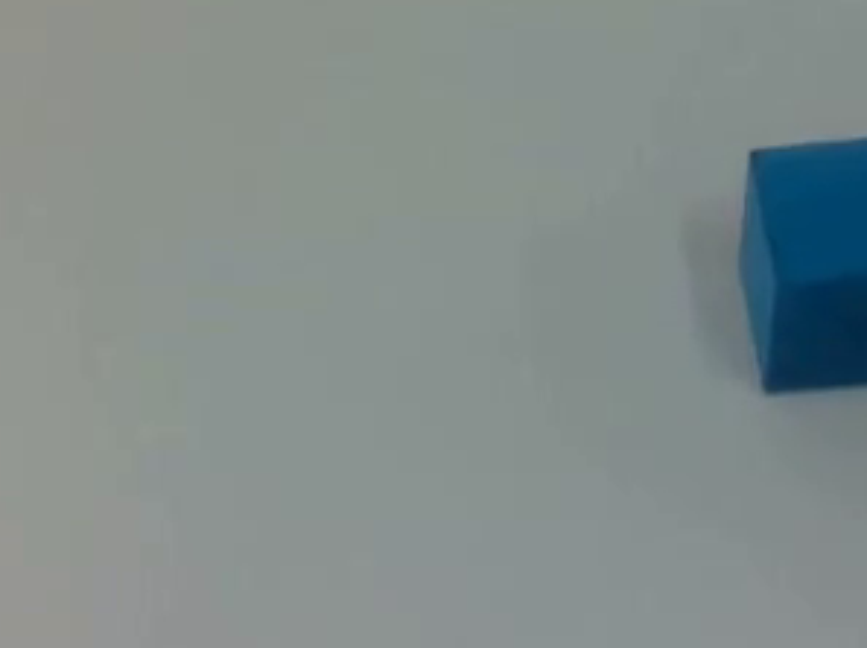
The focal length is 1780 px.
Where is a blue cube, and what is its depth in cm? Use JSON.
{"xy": [850, 249], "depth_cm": 47.1}
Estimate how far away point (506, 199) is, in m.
0.561
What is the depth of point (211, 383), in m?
0.522
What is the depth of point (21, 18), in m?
0.637
